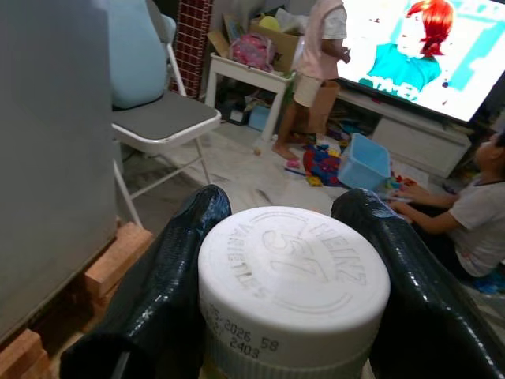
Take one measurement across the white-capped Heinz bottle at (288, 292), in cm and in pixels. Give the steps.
Actual size ≈ 3.5 cm
Edges: (199, 292), (390, 292)
Size in the image = 390 - 199 = 191 px
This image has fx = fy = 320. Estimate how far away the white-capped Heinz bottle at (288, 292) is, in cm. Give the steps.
Distance = focal length × actual size / size in the image = 320 × 3.5 / 191 = 5.9 cm
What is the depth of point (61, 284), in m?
0.69
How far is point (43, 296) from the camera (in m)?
0.65
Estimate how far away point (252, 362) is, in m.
0.06
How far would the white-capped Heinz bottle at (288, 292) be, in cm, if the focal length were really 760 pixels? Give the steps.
Distance = focal length × actual size / size in the image = 760 × 3.5 / 191 = 13.9 cm
